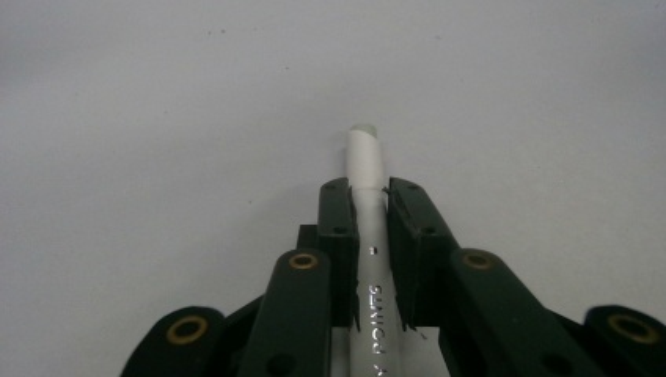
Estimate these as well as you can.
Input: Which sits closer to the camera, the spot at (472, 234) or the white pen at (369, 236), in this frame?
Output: The white pen at (369, 236) is nearer.
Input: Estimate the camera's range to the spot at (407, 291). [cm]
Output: Roughly 7.6 cm from the viewpoint.
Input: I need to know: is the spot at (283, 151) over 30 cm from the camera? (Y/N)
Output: N.
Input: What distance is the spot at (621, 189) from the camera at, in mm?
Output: The depth is 132 mm.
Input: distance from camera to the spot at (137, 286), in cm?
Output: About 10.0 cm from the camera.
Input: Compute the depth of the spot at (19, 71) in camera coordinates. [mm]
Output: I'd estimate 138 mm.
